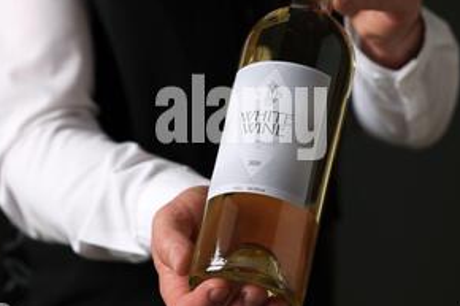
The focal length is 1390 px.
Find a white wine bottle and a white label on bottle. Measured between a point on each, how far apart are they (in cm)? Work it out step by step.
White wine bottle: pixel (276, 148), depth ≈ 93.0 cm
White label on bottle: pixel (273, 132), depth ≈ 93.3 cm
Offset across the image ≈ 1.1 cm
Depth offset = 93.3 − 93.0 = 0.3 cm
Distance = √(offset across the image² + depth offset²) = √(1.1² + 0.3²) = 1.1 cm
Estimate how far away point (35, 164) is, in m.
1.206
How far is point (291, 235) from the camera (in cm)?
95.6
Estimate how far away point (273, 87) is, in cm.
93.9
